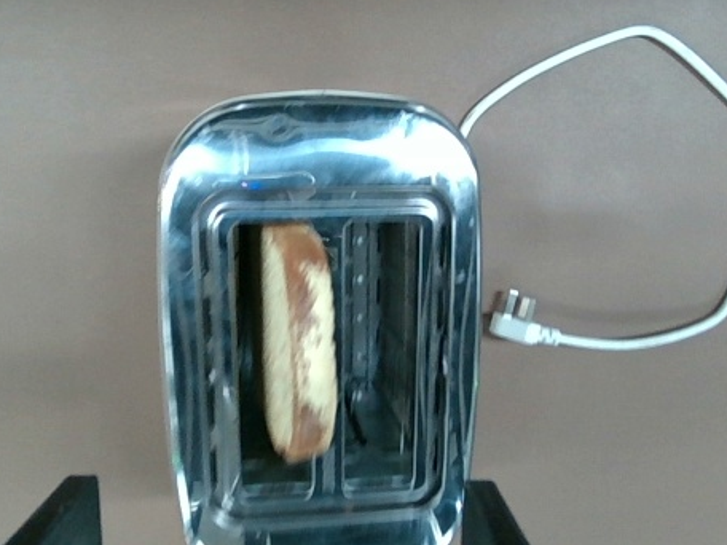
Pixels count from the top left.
<question>sideways + vertical offset from gripper axis to the toaster at (372,169)
A. 3 centimetres to the left and 9 centimetres up B. 3 centimetres to the left and 9 centimetres down C. 3 centimetres to the right and 9 centimetres up D. 3 centimetres to the right and 9 centimetres down</question>
<answer>C. 3 centimetres to the right and 9 centimetres up</answer>
<question>sideways + vertical offset from gripper axis to the bread at (300,368)
Use centimetres.</question>
<answer>0 centimetres to the right and 1 centimetre up</answer>
<question>gripper pushed 30 centimetres where it points... still short of the toaster at (372,169)?
A. No B. Yes</question>
<answer>A. No</answer>
